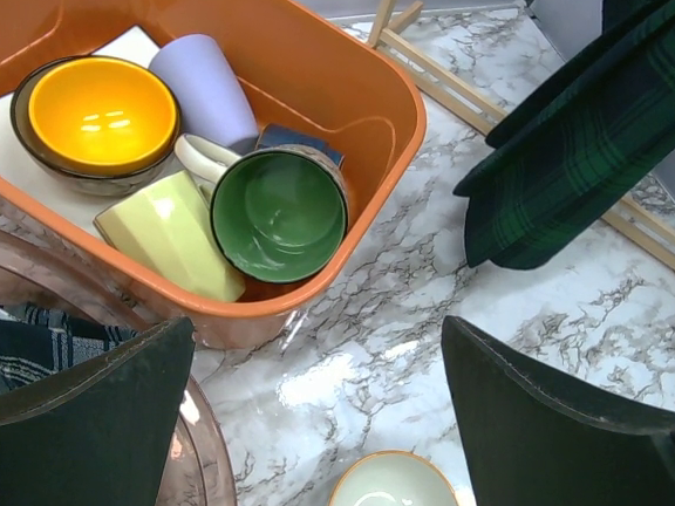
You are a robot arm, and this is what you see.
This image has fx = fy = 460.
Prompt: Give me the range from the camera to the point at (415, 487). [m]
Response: 0.378m

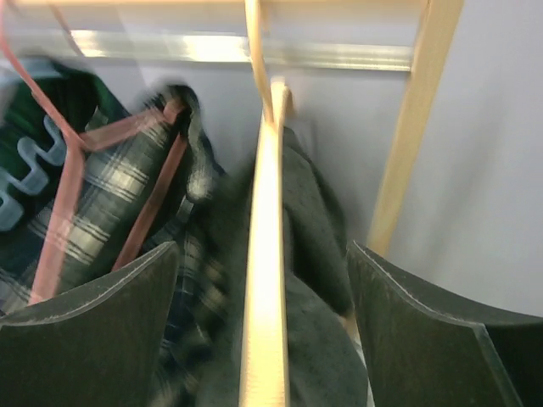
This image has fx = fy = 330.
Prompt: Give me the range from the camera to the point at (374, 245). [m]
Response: 0.253m

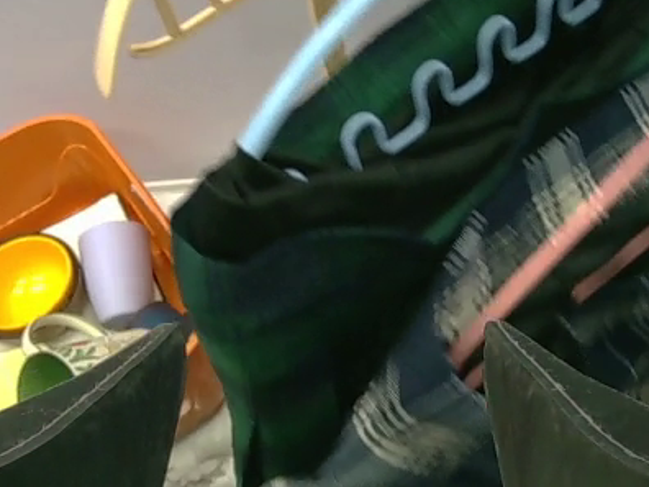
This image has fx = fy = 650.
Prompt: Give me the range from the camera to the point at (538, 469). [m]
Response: 0.104m

